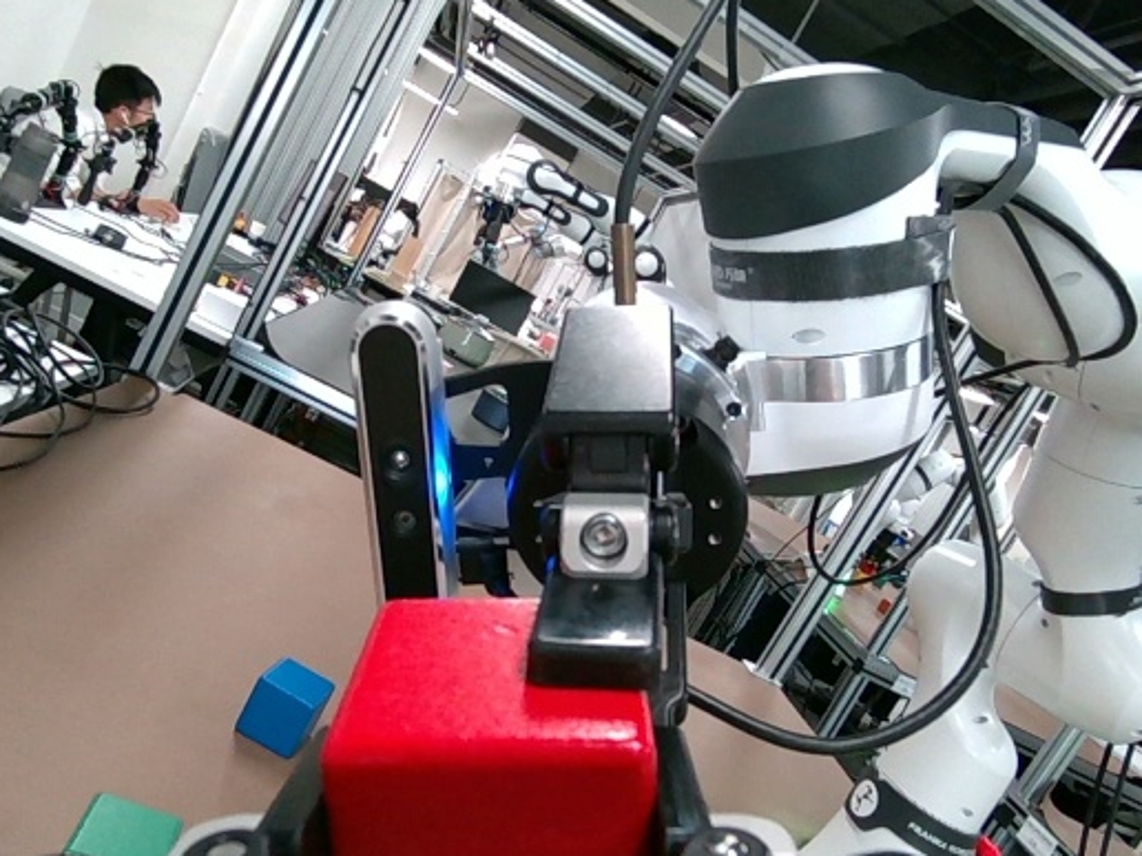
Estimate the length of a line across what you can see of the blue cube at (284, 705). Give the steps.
True size ≈ 6.5 cm
Opposite edges: (263, 743), (306, 669)
Size in the image = sqrt((306 - 263)^2 + (743 - 669)^2) = 86 px
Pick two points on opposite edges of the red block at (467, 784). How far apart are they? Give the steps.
True size ≈ 4.8 cm
Opposite edges: (326, 784), (656, 784)
Size in the image = 656 - 326 = 330 px
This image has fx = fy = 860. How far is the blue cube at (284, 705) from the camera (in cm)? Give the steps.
Depth = focal length * true size / size in the image = 860 * 6.5 / 86 = 65.0 cm
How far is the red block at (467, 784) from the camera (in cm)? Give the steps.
Depth = focal length * true size / size in the image = 860 * 4.8 / 330 = 12.5 cm
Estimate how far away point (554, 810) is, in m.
0.126
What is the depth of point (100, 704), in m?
0.626
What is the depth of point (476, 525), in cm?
26.9
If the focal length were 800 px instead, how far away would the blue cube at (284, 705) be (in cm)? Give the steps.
Depth = focal length * true size / size in the image = 800 * 6.5 / 86 = 60.5 cm
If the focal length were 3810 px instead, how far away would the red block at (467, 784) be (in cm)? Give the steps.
Depth = focal length * true size / size in the image = 3810 * 4.8 / 330 = 55.4 cm
